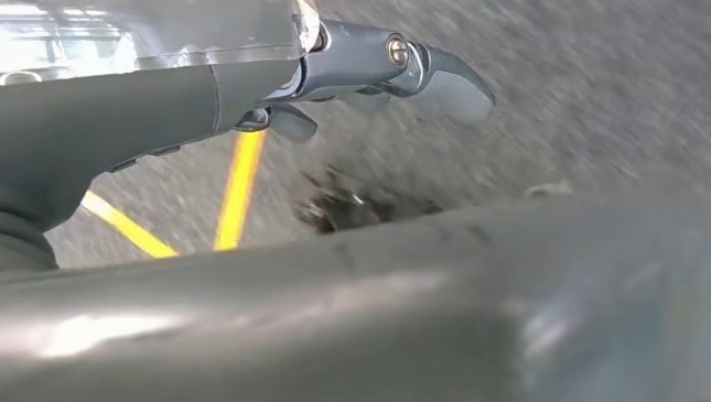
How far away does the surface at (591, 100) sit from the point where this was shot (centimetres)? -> 33.2 centimetres
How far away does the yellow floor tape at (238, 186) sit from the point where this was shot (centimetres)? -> 49.1 centimetres
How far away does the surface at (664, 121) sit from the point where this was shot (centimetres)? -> 31.5 centimetres
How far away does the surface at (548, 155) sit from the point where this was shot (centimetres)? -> 35.2 centimetres
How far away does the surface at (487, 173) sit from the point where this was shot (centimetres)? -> 37.4 centimetres
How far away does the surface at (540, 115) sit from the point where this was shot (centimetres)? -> 35.0 centimetres
